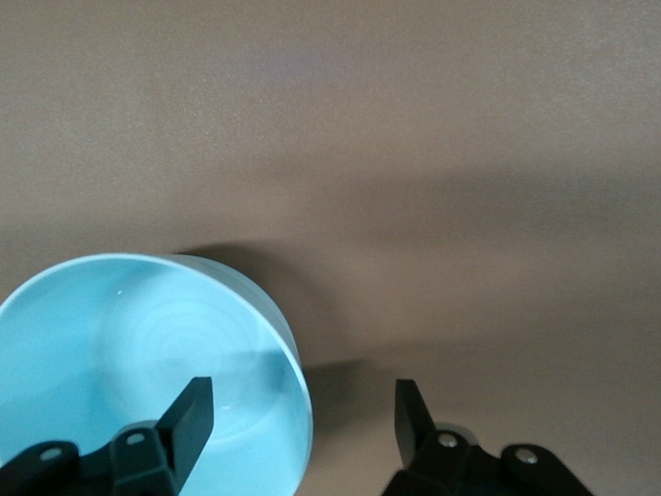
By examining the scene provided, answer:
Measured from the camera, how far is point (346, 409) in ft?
0.592

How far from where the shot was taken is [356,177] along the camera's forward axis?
0.519 feet

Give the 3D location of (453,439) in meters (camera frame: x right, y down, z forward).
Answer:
(0.033, 0.052, 0.109)

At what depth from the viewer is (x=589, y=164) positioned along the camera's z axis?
152 mm

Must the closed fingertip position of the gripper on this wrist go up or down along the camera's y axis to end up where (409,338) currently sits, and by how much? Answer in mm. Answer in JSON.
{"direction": "up", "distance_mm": 22}

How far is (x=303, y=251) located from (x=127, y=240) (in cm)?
7.6

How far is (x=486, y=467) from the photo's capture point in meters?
0.105

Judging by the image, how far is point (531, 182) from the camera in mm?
155

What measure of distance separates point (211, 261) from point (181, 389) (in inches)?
2.49

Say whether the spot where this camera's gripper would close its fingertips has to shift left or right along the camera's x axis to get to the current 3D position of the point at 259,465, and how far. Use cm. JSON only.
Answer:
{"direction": "left", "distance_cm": 1.9}

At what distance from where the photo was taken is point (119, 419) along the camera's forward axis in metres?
0.181

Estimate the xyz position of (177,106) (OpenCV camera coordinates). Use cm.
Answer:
(-6.1, -5.6, 15.6)

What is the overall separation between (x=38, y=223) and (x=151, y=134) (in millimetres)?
65

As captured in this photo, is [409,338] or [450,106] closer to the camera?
[450,106]

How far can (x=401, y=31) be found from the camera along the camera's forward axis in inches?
5.75

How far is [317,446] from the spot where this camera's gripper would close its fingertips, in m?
0.039

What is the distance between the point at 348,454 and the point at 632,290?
0.462 ft

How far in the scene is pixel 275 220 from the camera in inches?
6.45

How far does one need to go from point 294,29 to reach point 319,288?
0.101m

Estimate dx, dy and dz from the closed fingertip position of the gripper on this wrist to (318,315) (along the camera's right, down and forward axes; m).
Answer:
(0.005, -0.031, 0.008)

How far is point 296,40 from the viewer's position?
0.488ft

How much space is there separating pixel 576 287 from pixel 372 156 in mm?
99

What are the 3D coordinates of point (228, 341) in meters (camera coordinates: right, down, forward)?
(-0.045, 0.040, 0.172)
